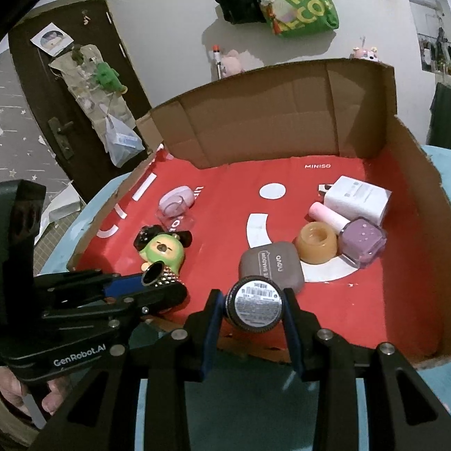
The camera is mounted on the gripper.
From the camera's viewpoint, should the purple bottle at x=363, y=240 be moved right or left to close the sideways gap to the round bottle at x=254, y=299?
left
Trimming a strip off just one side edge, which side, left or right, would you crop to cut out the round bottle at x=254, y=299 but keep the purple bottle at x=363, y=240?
left
